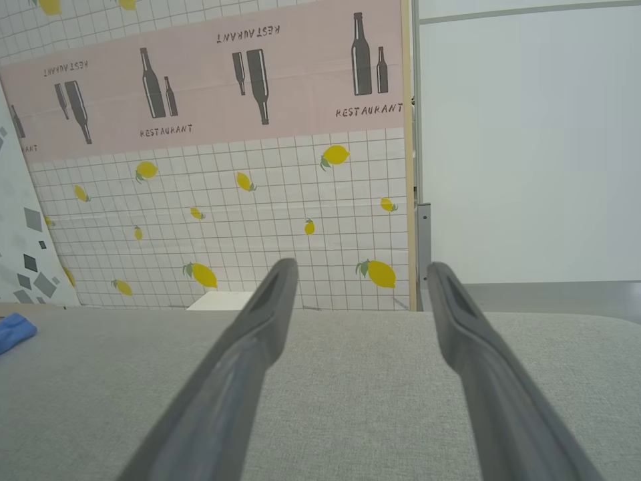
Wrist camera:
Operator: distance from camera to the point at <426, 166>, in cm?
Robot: Around 100.9 cm.
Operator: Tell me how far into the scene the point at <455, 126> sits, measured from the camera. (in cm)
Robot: That's 95.3 cm.
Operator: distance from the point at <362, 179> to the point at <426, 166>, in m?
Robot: Just about 0.253 m.
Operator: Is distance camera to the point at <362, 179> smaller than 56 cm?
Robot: Nope.
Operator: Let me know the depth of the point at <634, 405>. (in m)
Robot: Its depth is about 0.261 m.
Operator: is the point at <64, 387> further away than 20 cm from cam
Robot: Yep.
